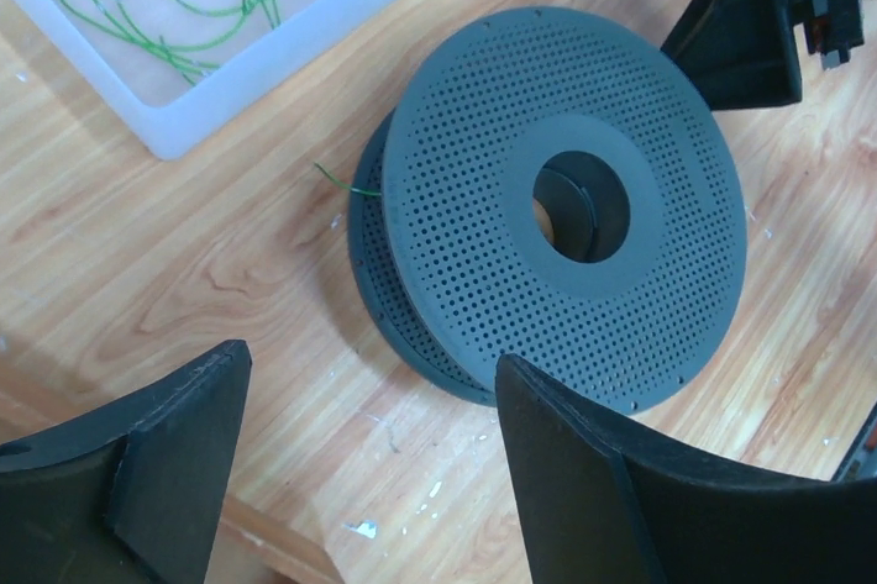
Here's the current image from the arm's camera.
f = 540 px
the perforated spool located at (x=544, y=84) less than 3 inches from the end effector fingertips
no
